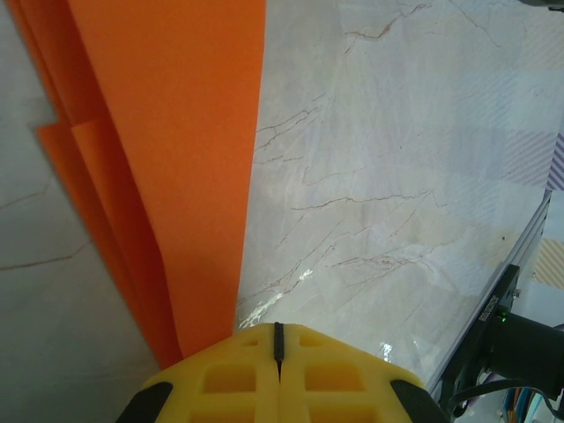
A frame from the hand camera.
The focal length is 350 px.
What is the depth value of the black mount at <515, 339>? about 12.5 inches
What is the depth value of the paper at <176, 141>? about 2.5 inches
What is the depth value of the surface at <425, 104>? about 5.7 inches
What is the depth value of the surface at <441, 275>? about 8.6 inches
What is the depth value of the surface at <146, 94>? about 2.3 inches
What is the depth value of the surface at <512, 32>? about 8.2 inches
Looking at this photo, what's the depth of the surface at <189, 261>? about 2.8 inches
